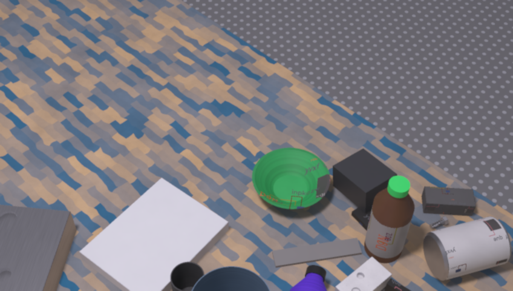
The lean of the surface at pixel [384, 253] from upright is 0 degrees.
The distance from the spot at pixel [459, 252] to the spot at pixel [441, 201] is 13 cm.
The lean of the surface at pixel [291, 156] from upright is 46 degrees.
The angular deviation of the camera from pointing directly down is 41 degrees.
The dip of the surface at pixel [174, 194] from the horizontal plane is 0 degrees.
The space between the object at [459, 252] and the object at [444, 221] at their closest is 3 cm.
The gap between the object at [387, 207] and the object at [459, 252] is 3 cm.
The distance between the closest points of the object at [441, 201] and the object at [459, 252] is 4 cm.
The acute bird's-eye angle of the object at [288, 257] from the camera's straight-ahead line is 79 degrees.
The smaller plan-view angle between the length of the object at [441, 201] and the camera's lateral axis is 4 degrees.
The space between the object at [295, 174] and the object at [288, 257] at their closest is 6 cm.
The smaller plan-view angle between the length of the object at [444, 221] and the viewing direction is 63 degrees.
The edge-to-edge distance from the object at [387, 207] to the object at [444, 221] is 6 cm.
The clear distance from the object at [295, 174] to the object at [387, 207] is 9 cm.
